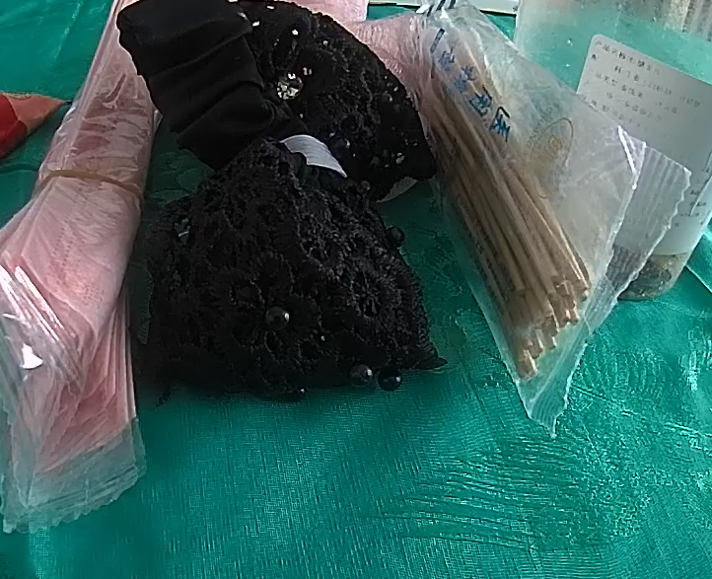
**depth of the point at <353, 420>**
15.0 cm.

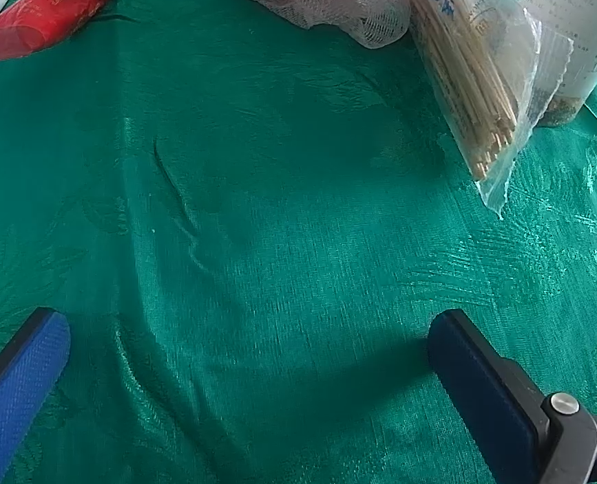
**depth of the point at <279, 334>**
12.6 cm.

